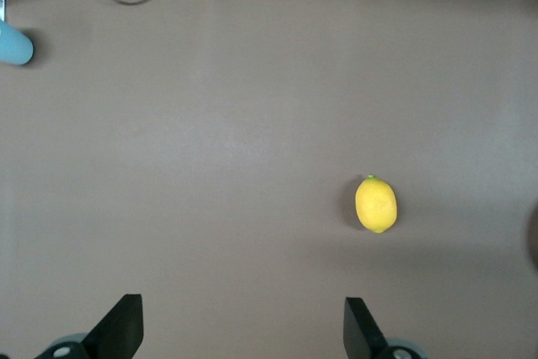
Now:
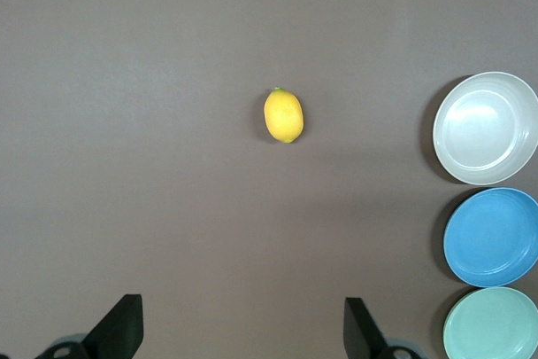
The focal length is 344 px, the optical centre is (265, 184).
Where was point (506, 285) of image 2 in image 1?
out of view
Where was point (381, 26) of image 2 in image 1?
[486, 119]
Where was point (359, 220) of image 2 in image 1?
[451, 323]
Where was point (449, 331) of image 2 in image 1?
out of view
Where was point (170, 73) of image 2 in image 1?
[264, 152]
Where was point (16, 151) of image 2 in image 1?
[114, 212]
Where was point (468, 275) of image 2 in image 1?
out of view
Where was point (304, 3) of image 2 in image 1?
[404, 94]
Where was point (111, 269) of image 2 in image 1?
[182, 339]
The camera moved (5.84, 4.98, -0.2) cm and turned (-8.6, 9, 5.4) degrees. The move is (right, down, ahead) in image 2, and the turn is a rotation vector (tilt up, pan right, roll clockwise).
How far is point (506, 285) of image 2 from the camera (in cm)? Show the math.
In image 1: out of view, so can't triangulate
Depth by eye ≈ 68.8 cm
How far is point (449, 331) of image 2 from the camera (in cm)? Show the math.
In image 1: out of view, so can't triangulate
Depth by eye ≈ 68.5 cm
